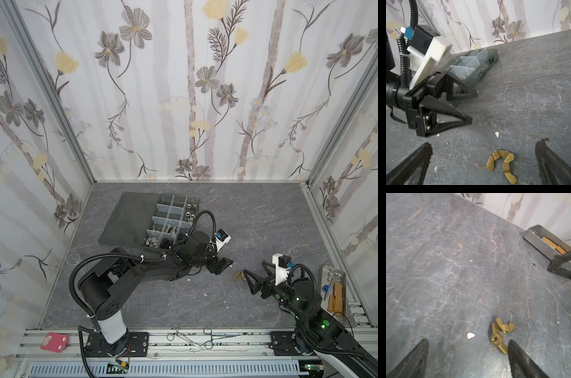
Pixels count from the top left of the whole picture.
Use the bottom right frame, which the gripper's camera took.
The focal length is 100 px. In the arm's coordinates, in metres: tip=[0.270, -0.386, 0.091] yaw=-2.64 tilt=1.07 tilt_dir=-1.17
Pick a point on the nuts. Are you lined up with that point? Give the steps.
Nuts: pixel (499, 335)
Going straight down, the gripper lands at: (458, 349)
Gap right in the picture: about 0.062 m
Gap up in the picture: about 0.016 m
Picture right, in the arm's axes = (cos(yaw), sin(yaw)) = (cos(-2.64), sin(-2.64)) = (-0.877, -0.481)
Picture up, in the arm's axes = (-sin(yaw), cos(yaw)) = (0.481, -0.877)
Move = gap right * picture right + gap up * picture up = 0.062 * (-0.877, -0.481) + 0.016 * (0.481, -0.877) = (-0.047, -0.044) m
Goal = tip + move = (0.270, -0.386) + (-0.047, -0.044) = (0.223, -0.430) m
Distance to move = sqrt((-0.047)^2 + (-0.044)^2) = 0.064 m
Lined up (within 0.02 m)? 0.064 >= 0.02, so no
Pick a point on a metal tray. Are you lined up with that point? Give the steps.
Metal tray: pixel (539, 240)
Going straight down, the gripper lands at: (458, 349)
Gap right in the picture: about 0.240 m
Gap up in the picture: about 0.274 m
Picture right, in the arm's axes = (cos(yaw), sin(yaw)) = (cos(-2.64), sin(-2.64)) = (-0.877, -0.481)
Picture up, in the arm's axes = (-sin(yaw), cos(yaw)) = (0.481, -0.877)
Move = gap right * picture right + gap up * picture up = 0.240 * (-0.877, -0.481) + 0.274 * (0.481, -0.877) = (-0.079, -0.356) m
Goal = tip + move = (0.270, -0.386) + (-0.079, -0.356) = (0.191, -0.742) m
Distance to move = sqrt((-0.079)^2 + (-0.356)^2) = 0.365 m
Lined up (within 0.02 m)? 0.365 >= 0.02, so no
